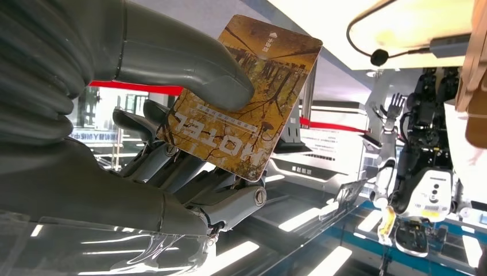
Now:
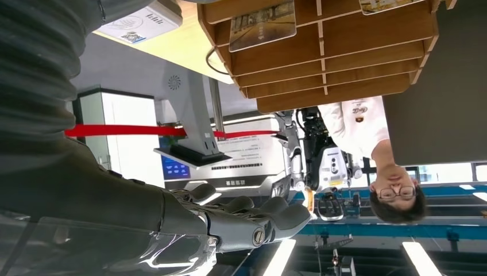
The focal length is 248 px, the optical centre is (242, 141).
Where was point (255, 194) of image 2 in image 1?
[318, 188]
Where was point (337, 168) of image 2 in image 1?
[439, 197]
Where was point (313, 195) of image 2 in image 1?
[395, 218]
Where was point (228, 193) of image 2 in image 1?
[291, 178]
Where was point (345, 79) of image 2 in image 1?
out of view
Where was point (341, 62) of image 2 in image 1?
out of view
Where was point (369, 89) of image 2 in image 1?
out of view
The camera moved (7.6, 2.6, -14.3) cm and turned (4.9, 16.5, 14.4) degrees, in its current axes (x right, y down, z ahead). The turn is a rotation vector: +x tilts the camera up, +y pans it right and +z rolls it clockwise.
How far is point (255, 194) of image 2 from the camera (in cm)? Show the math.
In image 1: (318, 188)
Lens distortion: small
With the camera's turn undone = (318, 188) rotated by (-4.9, -16.5, -14.4) degrees = (257, 196)
Shift in x = 257 - 255 = 2 px, too small to triangulate
Depth: about 809.7 cm
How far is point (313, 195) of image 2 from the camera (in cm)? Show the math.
In image 1: (395, 218)
Lens distortion: small
With the camera's turn undone = (395, 218) rotated by (-4.9, -16.5, -14.4) degrees = (327, 202)
Shift in x = 327 - 313 = 14 px
Pixels from centre = 327 - 242 = 85 px
Depth = (focal length * move right - pixels from centre * move ahead) / shift = (248 * 7.6 - 85 * (-14.3)) / 14 = (1884.8 - (-1215.5)) / 14 = 3100.3 / 14 = 221.5 cm
